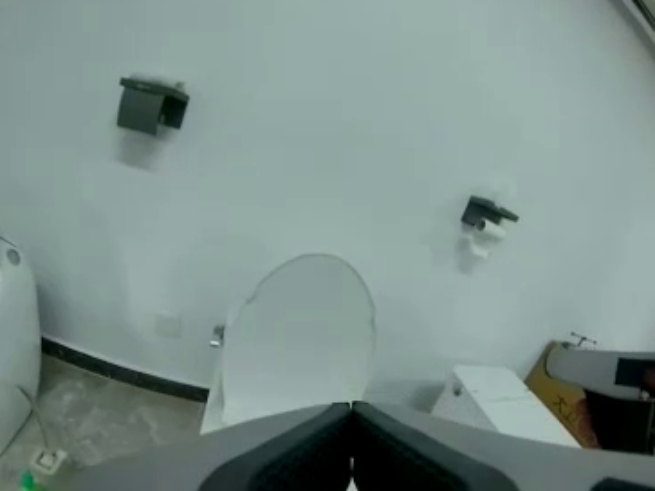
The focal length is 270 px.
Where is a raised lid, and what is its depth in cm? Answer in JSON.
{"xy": [298, 338], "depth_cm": 59.2}
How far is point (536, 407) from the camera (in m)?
0.858
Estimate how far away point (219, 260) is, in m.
0.816
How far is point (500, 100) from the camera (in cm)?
78.2
